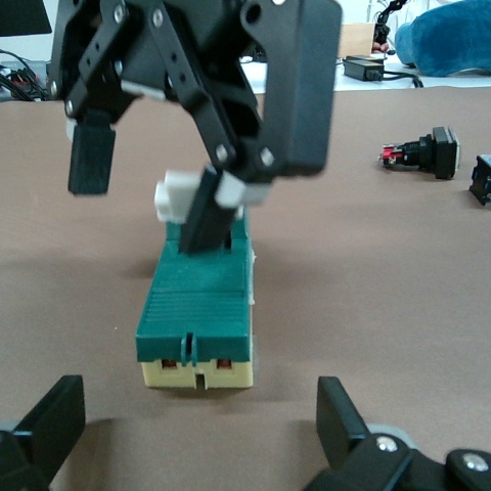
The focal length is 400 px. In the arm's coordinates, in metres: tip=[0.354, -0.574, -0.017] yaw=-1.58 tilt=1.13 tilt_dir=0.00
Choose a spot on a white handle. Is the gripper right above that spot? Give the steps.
White handle: at (176, 197)
Where the gripper would land: (200, 399)
Offset right in the image ≈ -0.009 m
Offset up in the image ≈ 0.056 m
Image right, in the arm's axes = (cos(yaw), sin(yaw)) = (cos(-1.58), sin(-1.58)) = (-0.009, -1.000)
Image up, in the arm's axes = (-sin(yaw), cos(yaw)) = (1.000, -0.009)
Move = offset right × image right + offset up × image up = -0.009 × (-0.009, -1.000) + 0.056 × (1.000, -0.009) = (0.056, 0.008) m
Goal = tip + move = (0.354, -0.574) + (0.056, 0.008) = (0.410, -0.566) m
Distance to move = √(0.056² + 0.008²) = 0.057 m
Lined up (within 0.02 m)? 0.057 ≥ 0.02, so no
